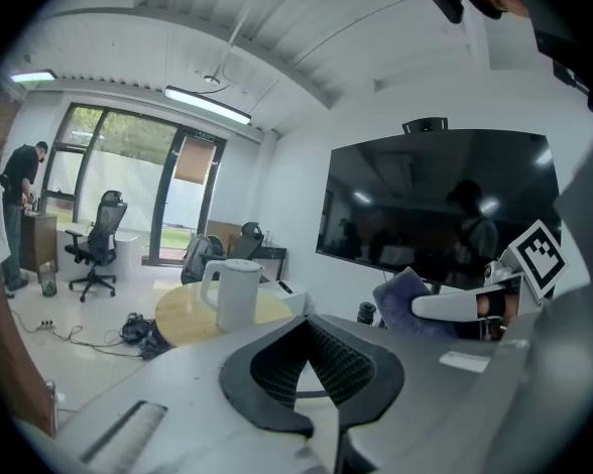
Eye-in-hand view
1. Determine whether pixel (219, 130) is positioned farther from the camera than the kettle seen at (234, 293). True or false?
True.
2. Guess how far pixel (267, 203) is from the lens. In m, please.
2.403 m.
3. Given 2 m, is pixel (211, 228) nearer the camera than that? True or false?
False.
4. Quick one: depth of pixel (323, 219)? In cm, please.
92.0 cm.
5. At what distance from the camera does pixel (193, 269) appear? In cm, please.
116.4 cm.
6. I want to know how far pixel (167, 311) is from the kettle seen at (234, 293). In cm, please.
31.0 cm.
